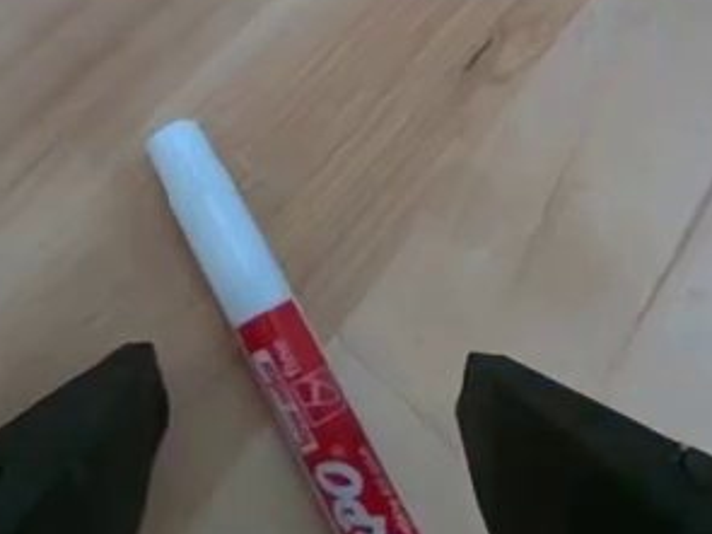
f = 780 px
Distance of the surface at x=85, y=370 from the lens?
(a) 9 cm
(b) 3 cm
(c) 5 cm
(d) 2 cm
a
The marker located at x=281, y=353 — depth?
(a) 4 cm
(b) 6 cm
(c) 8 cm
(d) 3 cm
c
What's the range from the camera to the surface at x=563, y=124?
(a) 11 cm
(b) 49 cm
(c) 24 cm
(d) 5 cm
a
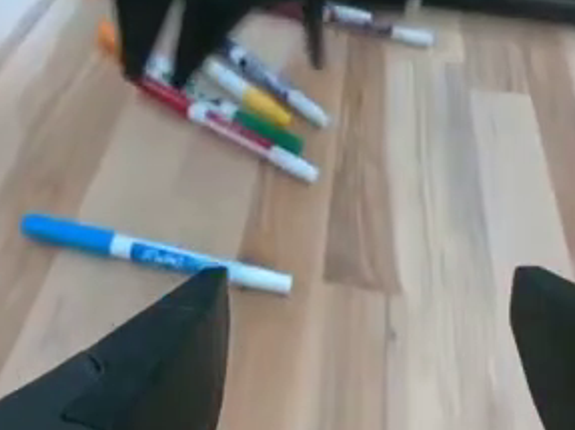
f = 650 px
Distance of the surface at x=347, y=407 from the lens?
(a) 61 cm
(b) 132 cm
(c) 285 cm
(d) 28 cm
d
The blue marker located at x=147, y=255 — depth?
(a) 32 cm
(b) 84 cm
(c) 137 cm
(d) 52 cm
a
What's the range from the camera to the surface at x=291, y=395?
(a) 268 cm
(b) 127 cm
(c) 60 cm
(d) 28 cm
d
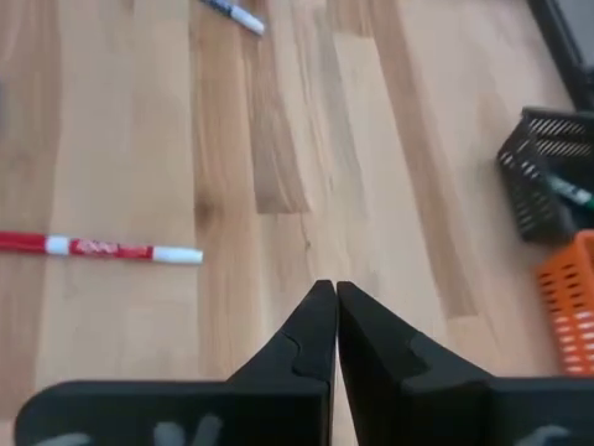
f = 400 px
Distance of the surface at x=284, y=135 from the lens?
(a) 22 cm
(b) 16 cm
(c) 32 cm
c
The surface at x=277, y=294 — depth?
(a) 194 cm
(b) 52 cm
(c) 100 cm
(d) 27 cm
d
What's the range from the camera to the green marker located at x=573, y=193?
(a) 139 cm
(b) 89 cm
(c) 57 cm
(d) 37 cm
d
